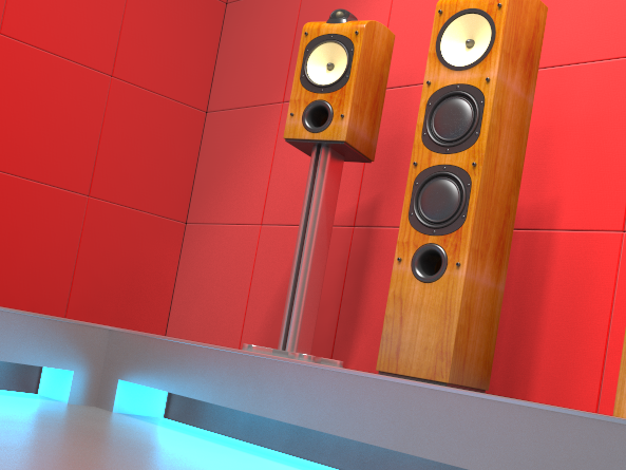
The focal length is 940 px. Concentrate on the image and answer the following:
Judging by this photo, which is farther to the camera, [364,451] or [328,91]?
[328,91]

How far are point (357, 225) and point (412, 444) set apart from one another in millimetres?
1437

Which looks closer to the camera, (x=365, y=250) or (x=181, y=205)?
(x=365, y=250)

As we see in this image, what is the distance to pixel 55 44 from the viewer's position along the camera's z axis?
11.8 ft

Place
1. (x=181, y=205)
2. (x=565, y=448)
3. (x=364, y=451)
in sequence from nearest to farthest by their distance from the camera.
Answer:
(x=565, y=448), (x=364, y=451), (x=181, y=205)

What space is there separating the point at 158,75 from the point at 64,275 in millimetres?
942

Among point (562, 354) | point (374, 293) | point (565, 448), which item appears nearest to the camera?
point (565, 448)

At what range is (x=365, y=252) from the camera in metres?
3.27

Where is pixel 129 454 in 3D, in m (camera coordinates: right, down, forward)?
(-0.38, 0.45, 1.89)

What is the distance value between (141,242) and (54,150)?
548 mm

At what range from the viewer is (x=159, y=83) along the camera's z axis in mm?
3948

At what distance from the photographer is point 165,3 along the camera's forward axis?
396cm

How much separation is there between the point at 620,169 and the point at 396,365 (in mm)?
875

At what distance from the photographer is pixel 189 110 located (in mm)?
4058

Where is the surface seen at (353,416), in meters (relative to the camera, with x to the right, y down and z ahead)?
(0.09, 0.41, 2.10)

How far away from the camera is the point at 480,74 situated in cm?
239

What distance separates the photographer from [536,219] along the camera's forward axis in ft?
9.25

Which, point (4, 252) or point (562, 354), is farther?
point (4, 252)

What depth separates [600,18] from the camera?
111 inches

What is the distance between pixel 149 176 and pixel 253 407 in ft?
5.91

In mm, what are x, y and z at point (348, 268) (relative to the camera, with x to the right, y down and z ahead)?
(125, 119, 3310)

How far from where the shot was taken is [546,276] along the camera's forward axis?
9.04 feet

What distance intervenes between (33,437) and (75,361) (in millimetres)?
925
